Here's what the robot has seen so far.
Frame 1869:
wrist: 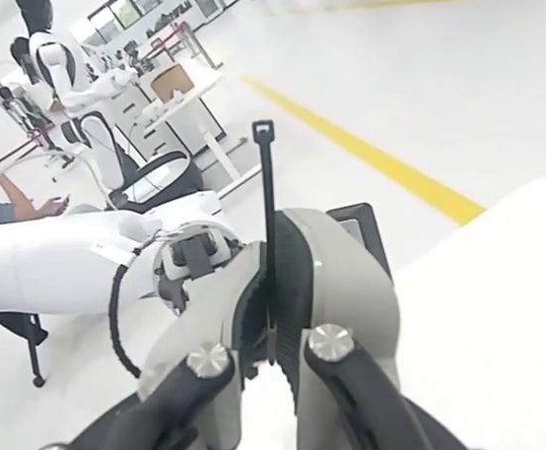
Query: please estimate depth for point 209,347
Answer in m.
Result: 0.09
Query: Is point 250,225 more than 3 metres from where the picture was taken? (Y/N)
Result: N
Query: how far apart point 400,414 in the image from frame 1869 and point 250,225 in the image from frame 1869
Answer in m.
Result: 2.26
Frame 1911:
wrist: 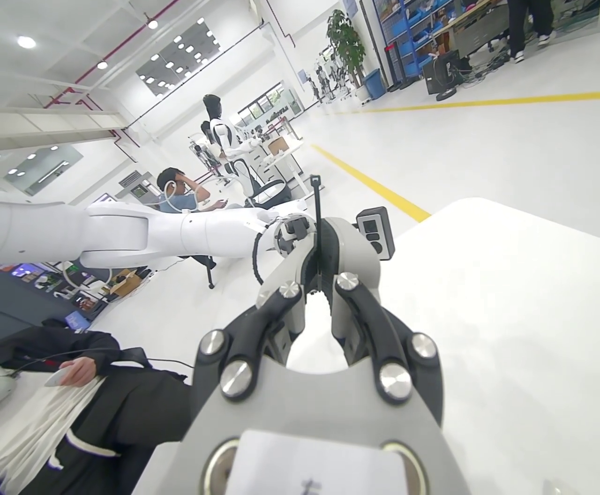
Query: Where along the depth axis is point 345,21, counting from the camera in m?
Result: 4.17
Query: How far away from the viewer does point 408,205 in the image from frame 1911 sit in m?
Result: 1.64
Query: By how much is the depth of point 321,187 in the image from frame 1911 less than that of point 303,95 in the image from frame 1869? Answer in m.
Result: 0.68
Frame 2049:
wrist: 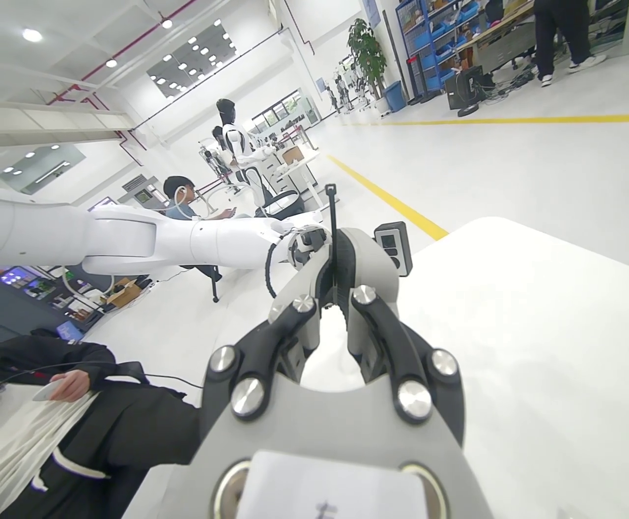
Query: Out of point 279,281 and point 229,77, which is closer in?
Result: point 279,281
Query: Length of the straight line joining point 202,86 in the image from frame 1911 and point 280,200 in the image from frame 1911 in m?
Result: 4.85
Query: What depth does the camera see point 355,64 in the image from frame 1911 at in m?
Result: 4.47
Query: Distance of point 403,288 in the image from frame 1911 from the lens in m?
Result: 0.43
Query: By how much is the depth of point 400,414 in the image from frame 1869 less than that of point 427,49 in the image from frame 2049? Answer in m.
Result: 3.82
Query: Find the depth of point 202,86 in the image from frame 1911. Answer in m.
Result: 5.37
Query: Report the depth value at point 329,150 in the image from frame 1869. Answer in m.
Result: 2.48
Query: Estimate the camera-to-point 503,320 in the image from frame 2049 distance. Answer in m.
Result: 0.35
